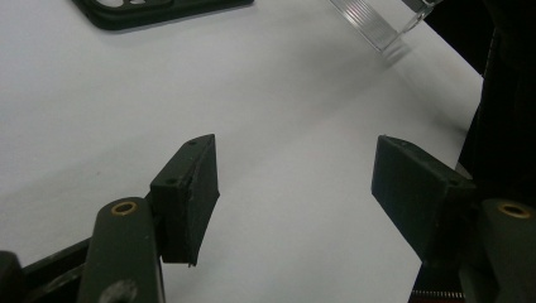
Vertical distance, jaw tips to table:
7cm
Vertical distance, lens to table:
15cm
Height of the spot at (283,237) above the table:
0cm
